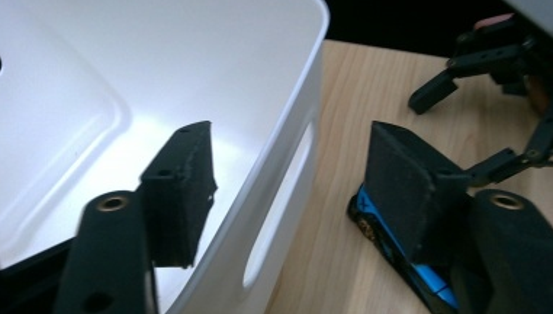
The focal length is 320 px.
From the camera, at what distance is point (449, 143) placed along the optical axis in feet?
0.881

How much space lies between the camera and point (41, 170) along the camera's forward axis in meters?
0.250

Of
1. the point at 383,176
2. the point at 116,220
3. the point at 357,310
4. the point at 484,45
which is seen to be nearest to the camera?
the point at 116,220

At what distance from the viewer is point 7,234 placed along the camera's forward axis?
0.230 m

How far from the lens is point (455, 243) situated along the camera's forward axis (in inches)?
3.18

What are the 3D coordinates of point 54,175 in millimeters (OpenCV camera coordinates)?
(-181, 15, 252)

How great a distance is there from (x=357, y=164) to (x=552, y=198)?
5.49 inches

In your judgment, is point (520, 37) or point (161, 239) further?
point (520, 37)

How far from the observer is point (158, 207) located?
0.255 feet

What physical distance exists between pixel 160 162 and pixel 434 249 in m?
0.075

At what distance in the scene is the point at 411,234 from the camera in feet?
0.274

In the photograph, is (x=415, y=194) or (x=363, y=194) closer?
(x=415, y=194)

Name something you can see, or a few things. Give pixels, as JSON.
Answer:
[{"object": "car", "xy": [405, 266]}]

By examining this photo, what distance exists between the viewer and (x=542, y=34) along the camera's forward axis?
0.670 feet

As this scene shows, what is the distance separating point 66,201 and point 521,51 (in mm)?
357

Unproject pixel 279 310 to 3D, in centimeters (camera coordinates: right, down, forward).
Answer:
(0.2, 10.0, 20.5)

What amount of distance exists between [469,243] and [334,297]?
0.490ft

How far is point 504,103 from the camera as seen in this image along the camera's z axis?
0.285m
